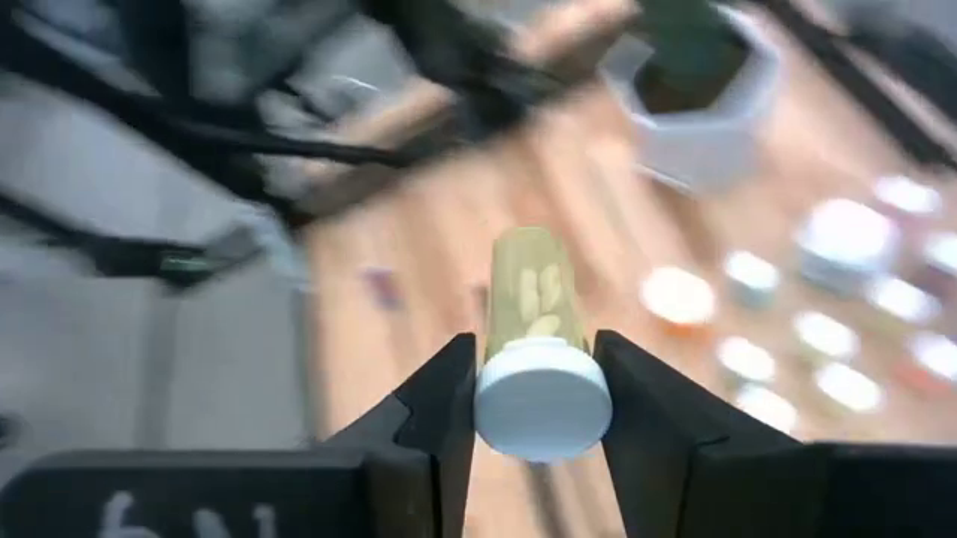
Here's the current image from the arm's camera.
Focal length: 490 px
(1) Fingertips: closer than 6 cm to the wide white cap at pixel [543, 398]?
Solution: yes
